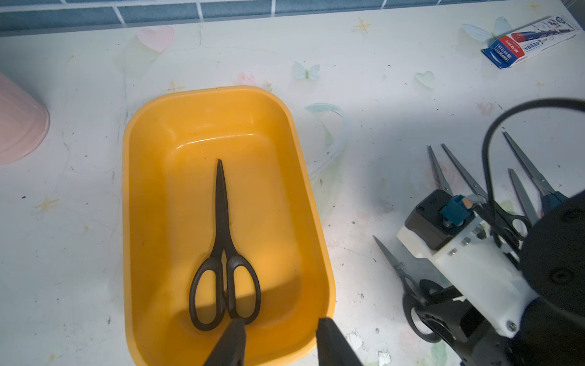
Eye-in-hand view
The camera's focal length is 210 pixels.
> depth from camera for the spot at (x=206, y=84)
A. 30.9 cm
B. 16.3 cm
A
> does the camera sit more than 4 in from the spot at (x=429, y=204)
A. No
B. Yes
B
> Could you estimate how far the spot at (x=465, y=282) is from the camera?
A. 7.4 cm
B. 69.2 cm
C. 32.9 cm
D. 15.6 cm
D
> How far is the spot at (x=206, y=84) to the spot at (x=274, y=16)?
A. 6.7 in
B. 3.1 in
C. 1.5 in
A
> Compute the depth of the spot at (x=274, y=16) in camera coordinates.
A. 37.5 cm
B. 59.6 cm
A
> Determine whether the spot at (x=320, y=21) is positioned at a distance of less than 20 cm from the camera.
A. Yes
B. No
B
